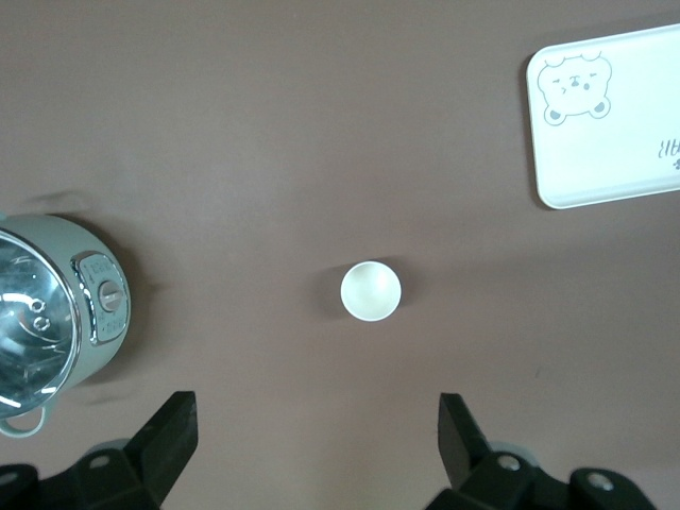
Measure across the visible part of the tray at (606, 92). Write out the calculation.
True size ~ 22.0 cm
Edge pixels: (601, 39), (618, 198)
Apparent size = sqrt((618 - 601)**2 + (198 - 39)**2) = 160 px
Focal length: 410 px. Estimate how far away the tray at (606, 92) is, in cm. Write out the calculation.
Depth = focal length * true size / apparent size = 410 * 22.0 / 160 = 56.4 cm
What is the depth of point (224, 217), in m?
0.597
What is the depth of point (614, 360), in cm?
62.5
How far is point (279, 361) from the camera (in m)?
0.628
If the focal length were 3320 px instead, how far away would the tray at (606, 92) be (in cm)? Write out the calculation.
Depth = focal length * true size / apparent size = 3320 * 22.0 / 160 = 456.5 cm
